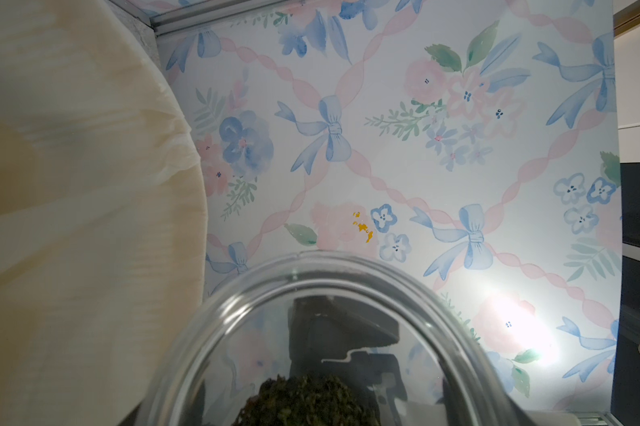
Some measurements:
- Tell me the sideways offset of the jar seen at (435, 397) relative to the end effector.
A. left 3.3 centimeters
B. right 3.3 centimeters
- B
